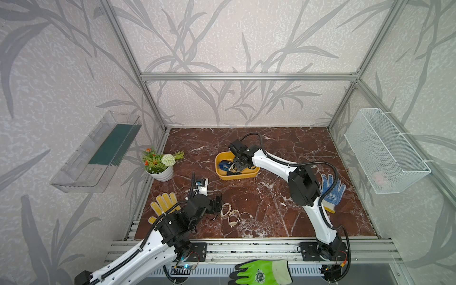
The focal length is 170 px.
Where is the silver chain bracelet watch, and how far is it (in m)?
(251, 216), 0.844 m
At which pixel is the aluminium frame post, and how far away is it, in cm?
(111, 13), 73.1 cm
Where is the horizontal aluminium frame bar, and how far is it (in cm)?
(337, 76), 95.6 cm
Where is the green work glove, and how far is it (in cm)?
(254, 272), 69.0 cm
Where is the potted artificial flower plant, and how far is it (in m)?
(160, 168), 0.901 m
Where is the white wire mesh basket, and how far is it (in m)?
(383, 163), 0.799 m
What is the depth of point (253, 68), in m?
0.95
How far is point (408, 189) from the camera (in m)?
0.69
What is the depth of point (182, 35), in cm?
82.5
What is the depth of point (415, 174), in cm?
60.1
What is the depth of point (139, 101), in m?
1.00
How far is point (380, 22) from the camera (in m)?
0.79
